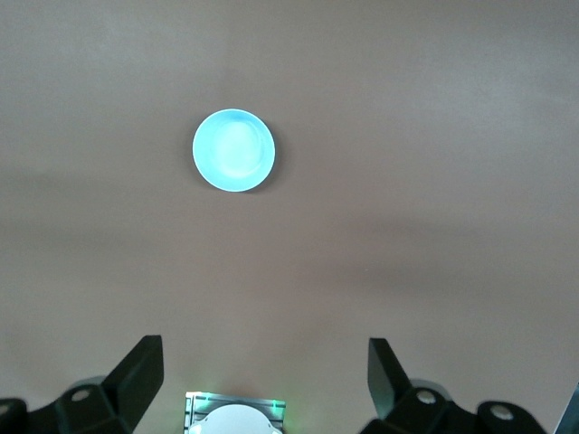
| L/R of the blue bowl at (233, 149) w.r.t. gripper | left |
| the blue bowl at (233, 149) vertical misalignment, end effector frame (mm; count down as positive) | -122 |
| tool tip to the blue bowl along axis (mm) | 404 |
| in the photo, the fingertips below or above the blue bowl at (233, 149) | below |
